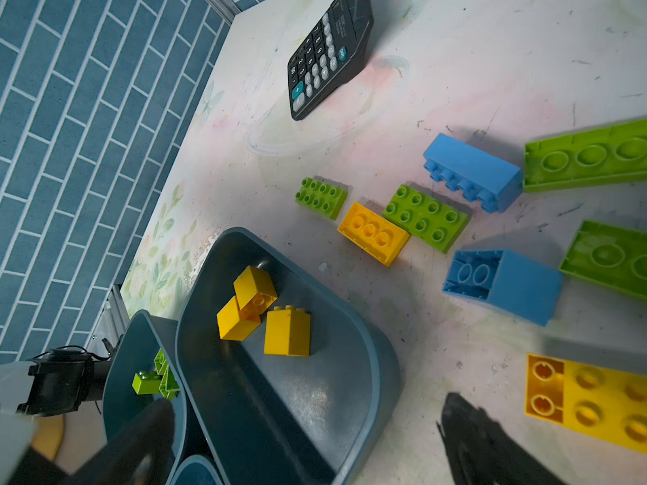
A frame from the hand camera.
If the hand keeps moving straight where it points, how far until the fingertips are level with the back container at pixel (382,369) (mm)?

56 mm

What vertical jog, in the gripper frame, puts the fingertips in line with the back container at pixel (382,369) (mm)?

down by 46 mm

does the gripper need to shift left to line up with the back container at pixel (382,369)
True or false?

false

